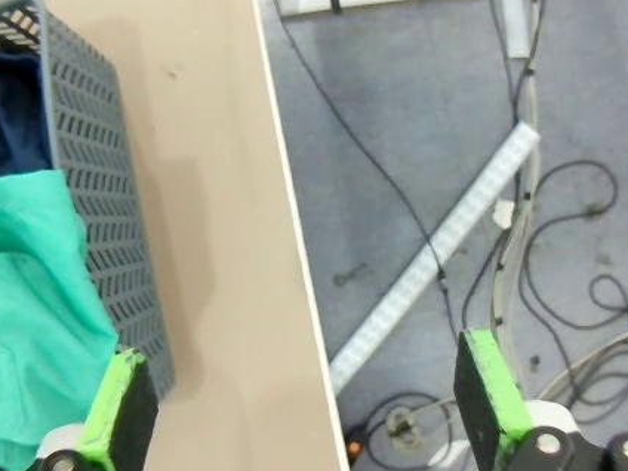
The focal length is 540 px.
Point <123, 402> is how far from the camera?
4.5 inches.
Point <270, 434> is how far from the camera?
15.8 inches.
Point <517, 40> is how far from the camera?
48.4 inches.
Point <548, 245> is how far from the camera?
49.2 inches.
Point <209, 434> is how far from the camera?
16.0 inches.
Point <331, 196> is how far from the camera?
50.2 inches.
